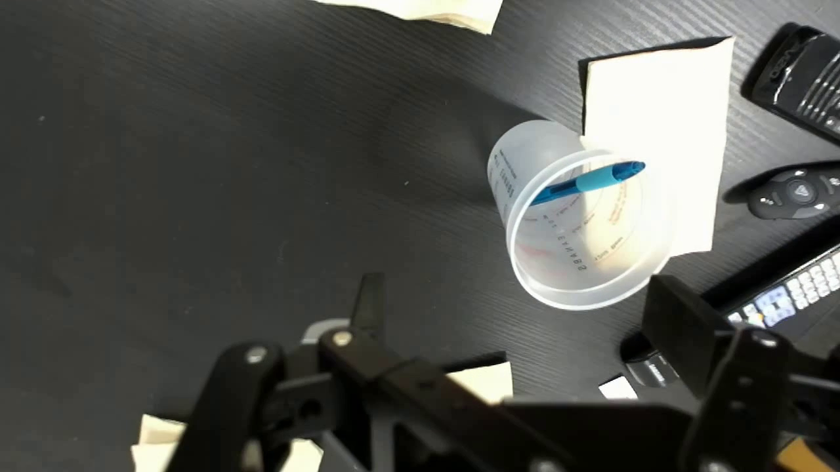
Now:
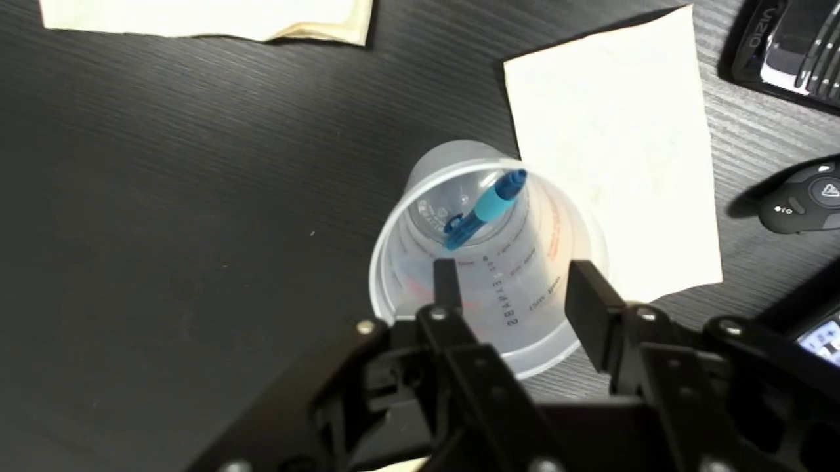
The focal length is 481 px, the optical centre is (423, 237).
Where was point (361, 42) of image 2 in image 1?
[488, 33]
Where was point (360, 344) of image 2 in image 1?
on the gripper
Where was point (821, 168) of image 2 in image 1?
[797, 172]
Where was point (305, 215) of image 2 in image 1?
[403, 167]
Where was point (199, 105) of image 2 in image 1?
[334, 64]
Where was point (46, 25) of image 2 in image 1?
out of view
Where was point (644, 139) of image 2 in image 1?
[678, 136]
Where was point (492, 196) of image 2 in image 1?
[605, 177]
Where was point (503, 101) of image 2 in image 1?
[579, 89]
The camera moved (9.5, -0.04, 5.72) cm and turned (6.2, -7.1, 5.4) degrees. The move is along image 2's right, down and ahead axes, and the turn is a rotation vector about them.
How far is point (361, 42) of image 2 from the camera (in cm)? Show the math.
Same point in image 1: (488, 33)
Lens distortion: small
Without the rotation = (488, 33) rotated by (-6.2, 7.1, -5.4) degrees = (529, 80)
Shift in x = 529 - 361 = 168 px
Pixels from centre = 529 - 423 = 106 px
Depth = (focal length * move right - pixels from centre * move ahead) / shift = (481 * 9.5 - 106 * 5.72) / 168 = (4569.5 - 606.32) / 168 = 3963.18 / 168 = 23.6 cm
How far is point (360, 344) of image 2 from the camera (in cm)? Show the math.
Same point in image 1: it moves with the camera, so can't triangulate
Depth: about 11.1 cm
